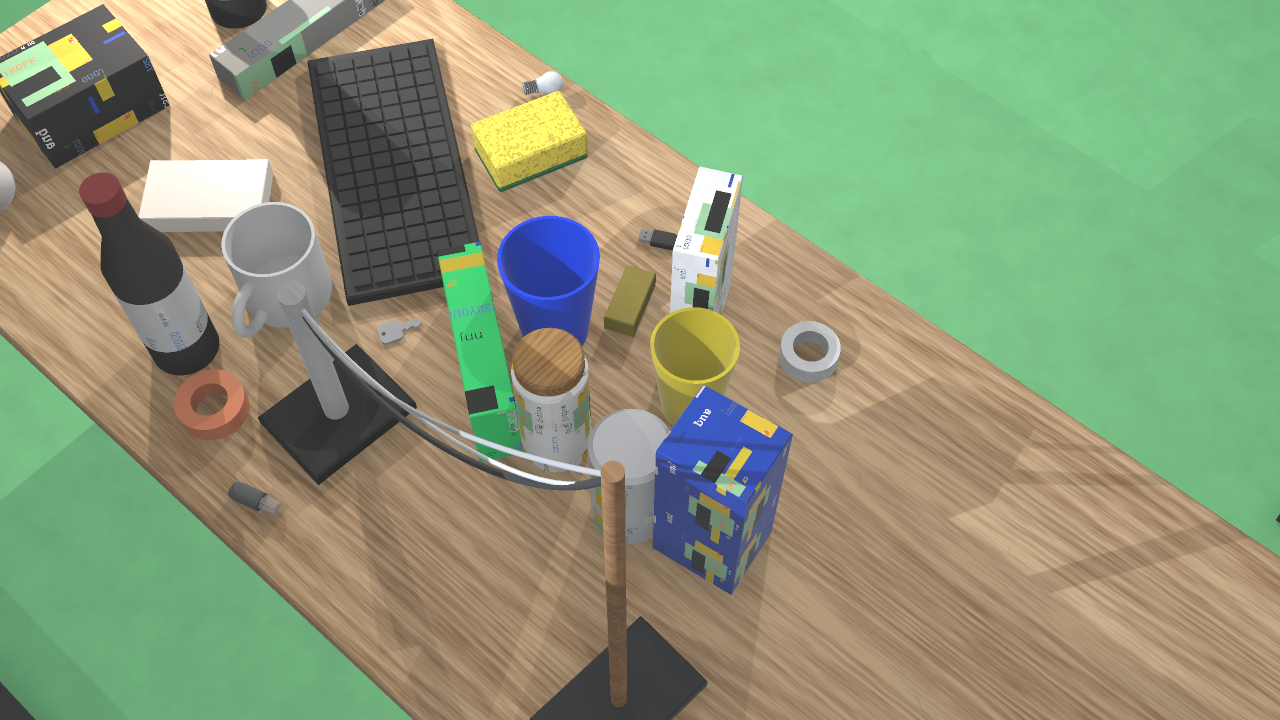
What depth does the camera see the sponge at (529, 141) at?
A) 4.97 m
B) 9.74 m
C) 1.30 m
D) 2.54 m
C
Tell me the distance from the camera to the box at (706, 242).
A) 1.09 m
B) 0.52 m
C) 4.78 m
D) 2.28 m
A
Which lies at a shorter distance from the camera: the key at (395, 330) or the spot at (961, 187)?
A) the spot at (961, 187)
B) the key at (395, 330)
B
